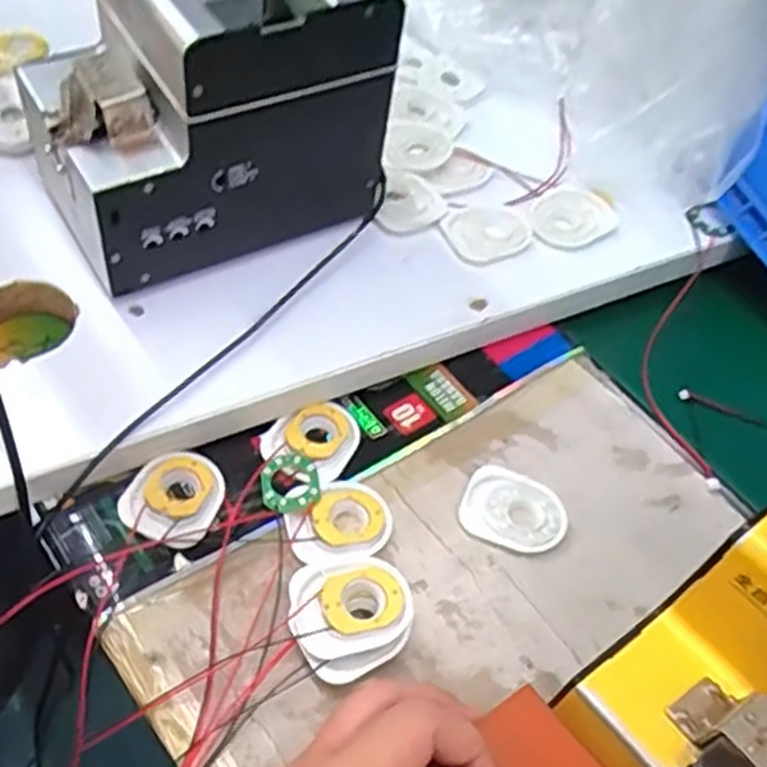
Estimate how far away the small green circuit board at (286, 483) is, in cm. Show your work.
Edge pixels: (284, 451), (284, 515)
Physical size ≈ 3.6 cm
Size in the image = 515 - 451 = 64 px
Focal length ≈ 830 px
Distance = focal length * physical size / size in the image = 830 * 3.6 / 64 = 46.7 cm
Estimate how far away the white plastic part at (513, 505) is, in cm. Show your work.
Edge pixels: (463, 492), (567, 533)
Physical size ≈ 6.4 cm
Size in the image = sqrt((567 - 463)^2 + (533 - 492)^2) = 112 px
Distance = focal length * physical size / size in the image = 830 * 6.4 / 112 = 47.4 cm
